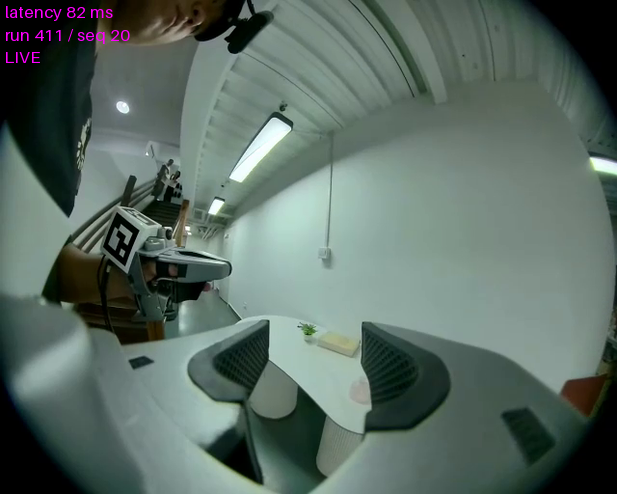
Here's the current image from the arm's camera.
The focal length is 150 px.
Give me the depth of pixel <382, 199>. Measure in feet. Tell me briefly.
Looks like 2.9 ft.
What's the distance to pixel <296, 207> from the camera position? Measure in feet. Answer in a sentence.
It's roughly 5.1 ft from the lens.
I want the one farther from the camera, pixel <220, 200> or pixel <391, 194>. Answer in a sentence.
That's pixel <220, 200>.
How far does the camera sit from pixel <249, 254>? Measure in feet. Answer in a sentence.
I'd estimate 7.8 ft.
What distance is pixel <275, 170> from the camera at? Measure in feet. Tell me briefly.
6.7 ft.
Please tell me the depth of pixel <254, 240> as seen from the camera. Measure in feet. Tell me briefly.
Approximately 7.5 ft.
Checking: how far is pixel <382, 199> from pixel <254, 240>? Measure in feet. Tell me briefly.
Looks like 6.5 ft.
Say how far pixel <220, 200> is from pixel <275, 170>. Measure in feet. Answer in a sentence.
My estimate is 4.0 ft.
